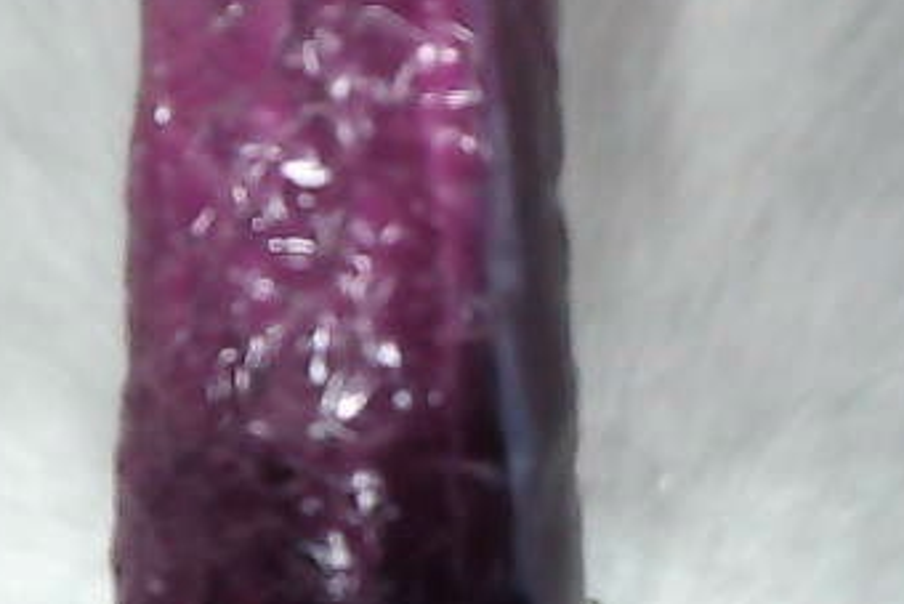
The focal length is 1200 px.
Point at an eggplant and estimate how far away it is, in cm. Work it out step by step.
Position in the image: (349, 530)
Edges: (124, 401), (573, 389)
Apparent size = √((573 - 124)² + (401 - 389)²) = 449 px
True size ≈ 3.8 cm
Distance from the camera = focal length × true size / apparent size = 1200 × 3.8 / 449 = 10.2 cm
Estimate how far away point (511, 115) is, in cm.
9.5
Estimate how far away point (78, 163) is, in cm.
16.0
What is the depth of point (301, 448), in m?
0.094
